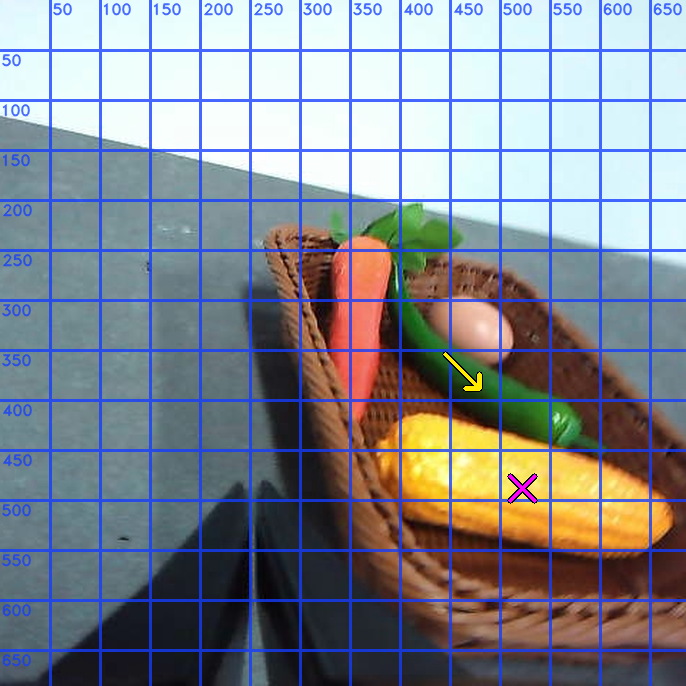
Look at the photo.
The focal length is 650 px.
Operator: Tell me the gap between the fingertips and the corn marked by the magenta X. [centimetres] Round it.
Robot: 19
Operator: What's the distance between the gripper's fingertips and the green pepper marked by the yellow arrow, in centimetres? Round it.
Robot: 28
